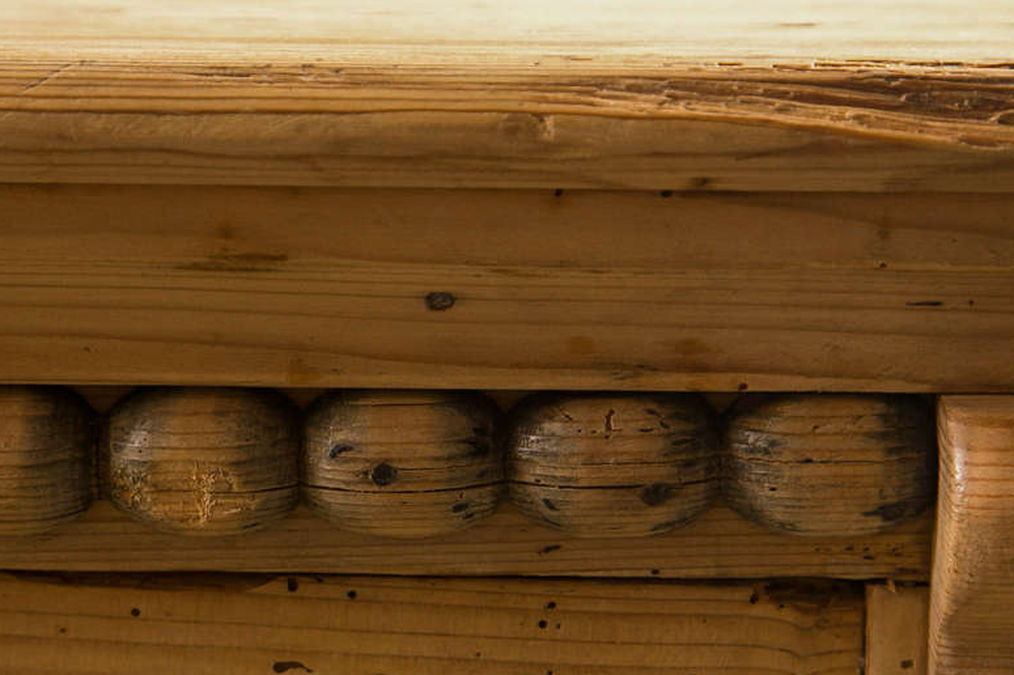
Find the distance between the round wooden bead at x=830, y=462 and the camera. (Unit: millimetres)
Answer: 213 mm
